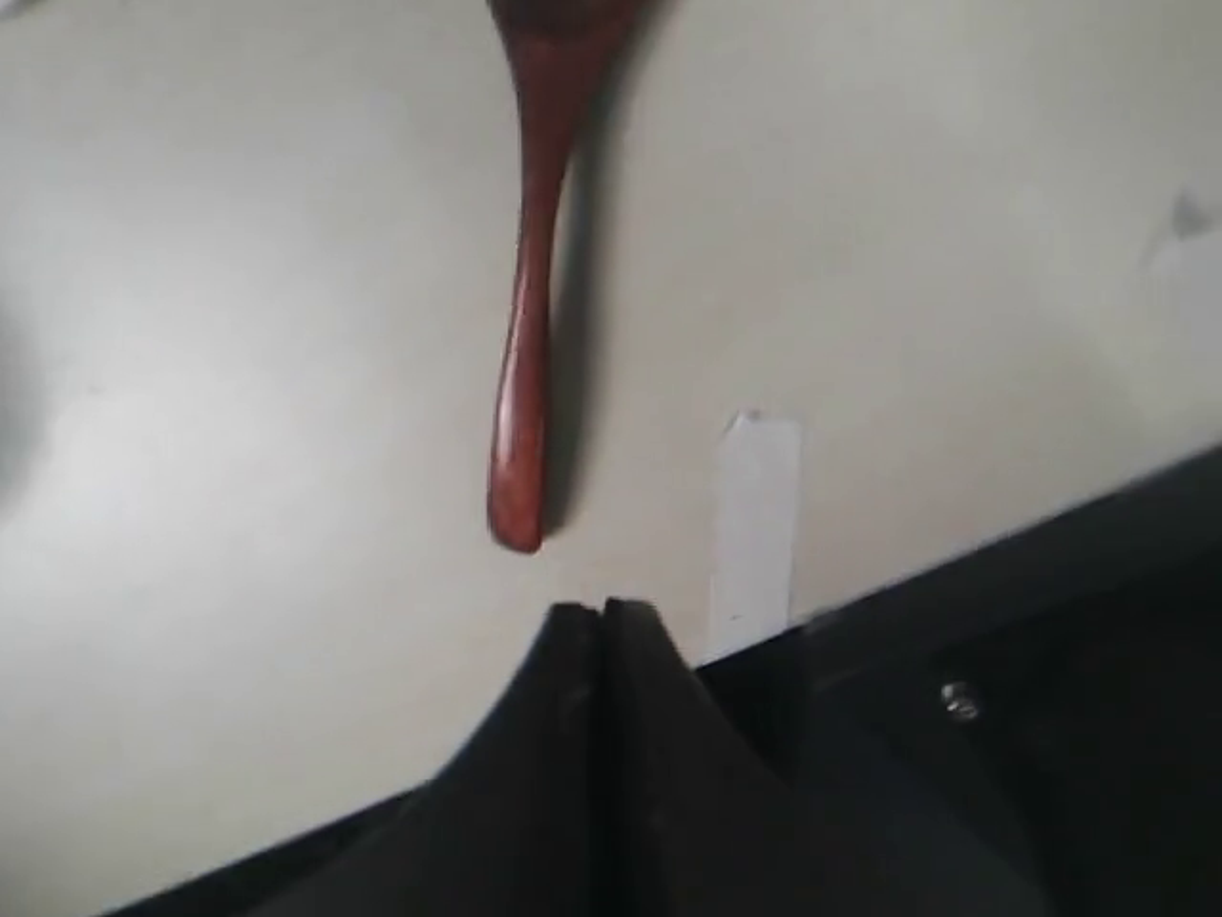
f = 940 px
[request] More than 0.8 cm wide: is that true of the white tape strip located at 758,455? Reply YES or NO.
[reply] YES
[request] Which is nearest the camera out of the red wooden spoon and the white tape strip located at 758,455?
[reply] The red wooden spoon
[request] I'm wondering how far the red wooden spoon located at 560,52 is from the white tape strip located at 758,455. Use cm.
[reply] Approx. 10 cm
